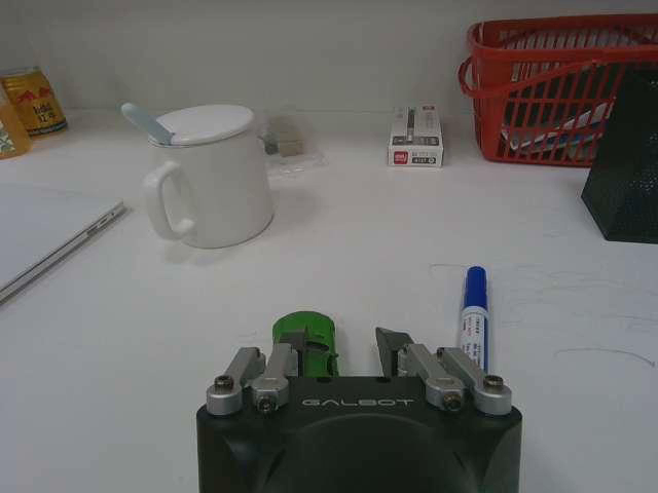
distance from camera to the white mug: 30 cm.
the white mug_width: 10 cm.
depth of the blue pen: 23 cm.
